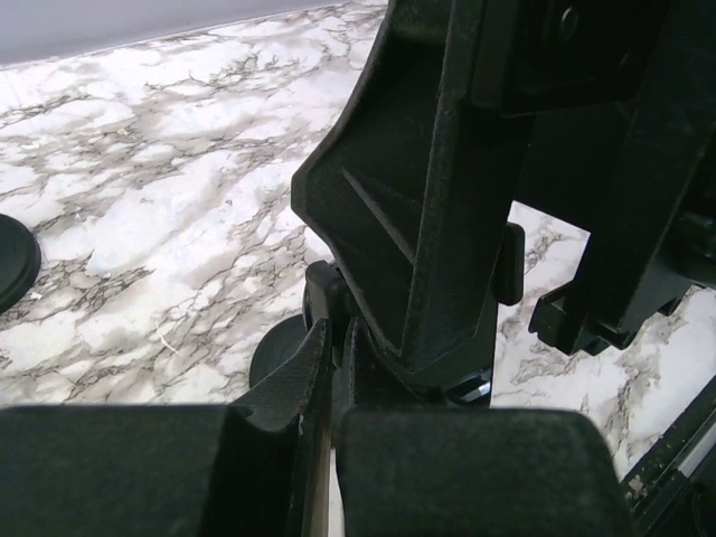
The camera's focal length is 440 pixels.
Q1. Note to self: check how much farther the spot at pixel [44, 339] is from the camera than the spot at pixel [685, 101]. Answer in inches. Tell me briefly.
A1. My estimate is 11.4 inches.

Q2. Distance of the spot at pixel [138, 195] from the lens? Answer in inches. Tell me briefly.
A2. 17.1 inches.

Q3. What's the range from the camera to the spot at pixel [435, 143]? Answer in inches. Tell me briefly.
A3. Its depth is about 2.5 inches.

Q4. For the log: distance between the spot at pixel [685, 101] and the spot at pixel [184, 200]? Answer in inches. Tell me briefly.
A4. That's roughly 17.5 inches.

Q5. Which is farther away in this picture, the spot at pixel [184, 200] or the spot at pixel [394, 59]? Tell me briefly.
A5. The spot at pixel [184, 200], by depth.

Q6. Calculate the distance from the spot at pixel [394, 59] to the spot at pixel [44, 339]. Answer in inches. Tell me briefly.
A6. It comes to 15.1 inches.

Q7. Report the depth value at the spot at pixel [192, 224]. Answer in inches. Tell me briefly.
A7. It's about 16.8 inches away.

